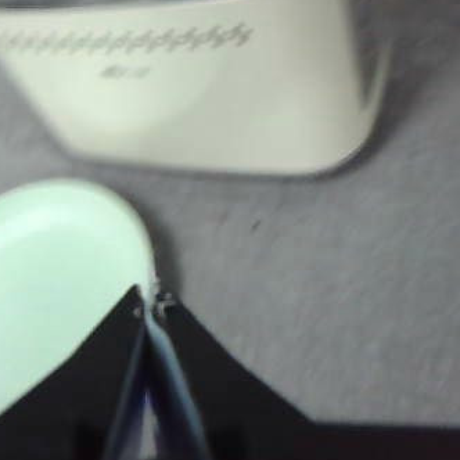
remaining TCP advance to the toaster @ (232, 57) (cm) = 22.5
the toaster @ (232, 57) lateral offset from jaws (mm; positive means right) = 45
